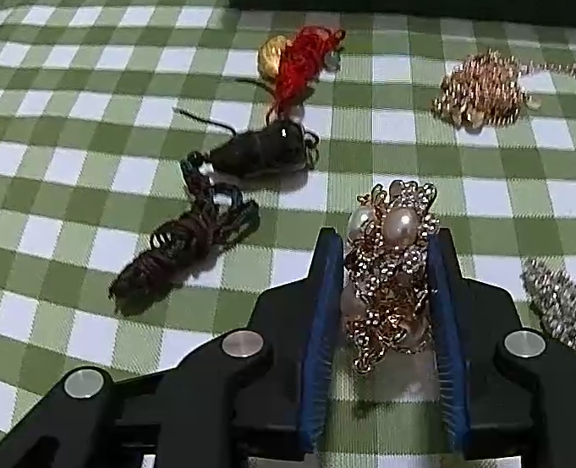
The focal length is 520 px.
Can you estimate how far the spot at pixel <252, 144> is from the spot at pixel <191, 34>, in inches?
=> Around 3.2 in.
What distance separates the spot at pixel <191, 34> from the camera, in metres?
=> Around 0.210 m.
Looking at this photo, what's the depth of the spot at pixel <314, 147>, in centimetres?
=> Around 16.9 cm.
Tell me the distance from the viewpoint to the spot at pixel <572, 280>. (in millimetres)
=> Around 138 mm.
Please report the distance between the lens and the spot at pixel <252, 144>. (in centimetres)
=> Around 16.1 cm.
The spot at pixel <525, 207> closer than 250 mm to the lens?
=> Yes.
